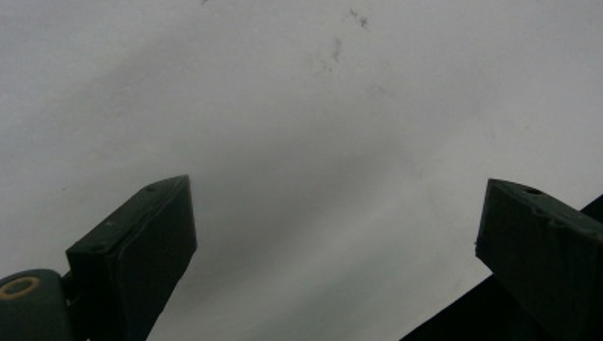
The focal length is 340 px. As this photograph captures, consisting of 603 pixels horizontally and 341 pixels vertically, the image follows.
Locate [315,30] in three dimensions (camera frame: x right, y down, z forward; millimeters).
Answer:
(5, -47, 113)

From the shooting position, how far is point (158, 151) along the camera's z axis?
0.362 ft

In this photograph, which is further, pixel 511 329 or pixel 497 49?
pixel 511 329

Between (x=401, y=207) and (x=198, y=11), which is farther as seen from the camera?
(x=401, y=207)

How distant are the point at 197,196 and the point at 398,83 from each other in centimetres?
8.2

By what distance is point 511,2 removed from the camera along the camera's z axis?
127 mm

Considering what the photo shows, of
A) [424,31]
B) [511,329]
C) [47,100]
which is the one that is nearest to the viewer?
[47,100]

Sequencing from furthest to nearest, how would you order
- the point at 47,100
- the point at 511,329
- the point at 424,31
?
1. the point at 511,329
2. the point at 424,31
3. the point at 47,100

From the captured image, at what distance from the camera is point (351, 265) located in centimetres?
13.4

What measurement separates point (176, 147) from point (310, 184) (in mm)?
48

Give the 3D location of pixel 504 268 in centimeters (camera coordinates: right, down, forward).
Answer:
(5.0, 2.4, 8.2)

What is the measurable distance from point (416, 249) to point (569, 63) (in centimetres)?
9.9

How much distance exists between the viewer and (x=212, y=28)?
107 millimetres

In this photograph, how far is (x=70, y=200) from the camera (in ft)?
0.35

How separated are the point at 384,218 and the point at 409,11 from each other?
7.7cm

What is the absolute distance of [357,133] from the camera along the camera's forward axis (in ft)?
0.41

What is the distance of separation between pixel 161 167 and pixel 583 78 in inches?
6.73

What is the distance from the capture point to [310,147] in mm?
121

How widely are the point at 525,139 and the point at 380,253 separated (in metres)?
0.08

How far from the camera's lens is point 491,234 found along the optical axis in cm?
8.7

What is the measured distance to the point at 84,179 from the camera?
107 mm

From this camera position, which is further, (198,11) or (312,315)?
(312,315)

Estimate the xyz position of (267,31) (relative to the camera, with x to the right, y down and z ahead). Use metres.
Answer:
(-0.011, -0.045, 0.110)
